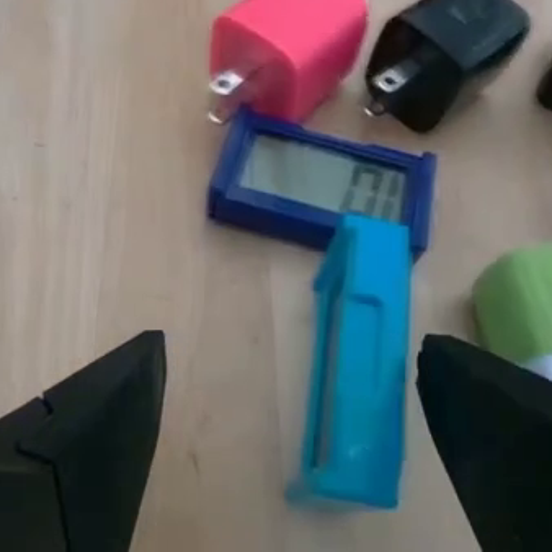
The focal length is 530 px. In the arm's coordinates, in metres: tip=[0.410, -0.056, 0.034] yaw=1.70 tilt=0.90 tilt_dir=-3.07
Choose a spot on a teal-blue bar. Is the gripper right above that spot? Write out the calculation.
Teal-blue bar: at (356, 365)
Going straight down, the gripper lands at: (271, 399)
Offset right in the image ≈ 0.013 m
Offset up in the image ≈ -0.002 m
Image right, in the arm's axes = (cos(yaw), sin(yaw)) = (cos(1.70), sin(1.70)) = (-0.129, 0.992)
Image up, in the arm's axes = (-sin(yaw), cos(yaw)) = (-0.992, -0.129)
Move = offset right × image right + offset up × image up = 0.013 × (-0.129, 0.992) + (-0.002) × (-0.992, -0.129) = (0.000, 0.013) m
Goal = tip + move = (0.410, -0.056) + (0.000, 0.013) = (0.410, -0.043) m
Distance to move = √(0.000² + 0.013²) = 0.013 m
Lined up (within 0.02 m)? 0.013 < 0.02, so yes
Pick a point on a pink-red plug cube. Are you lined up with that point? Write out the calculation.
Pink-red plug cube: at (288, 38)
Going straight down, the gripper lands at: (271, 399)
Offset right in the image ≈ 0.002 m
Offset up in the image ≈ 0.092 m
Image right, in the arm's axes = (cos(yaw), sin(yaw)) = (cos(1.70), sin(1.70)) = (-0.129, 0.992)
Image up, in the arm's axes = (-sin(yaw), cos(yaw)) = (-0.992, -0.129)
Move = offset right × image right + offset up × image up = 0.002 × (-0.129, 0.992) + 0.092 × (-0.992, -0.129) = (-0.092, -0.010) m
Goal = tip + move = (0.410, -0.056) + (-0.092, -0.010) = (0.318, -0.066) m
Distance to move = √((-0.092)² + (-0.010)²) = 0.093 m
Lined up (within 0.02 m)? 0.093 ≥ 0.02, so no
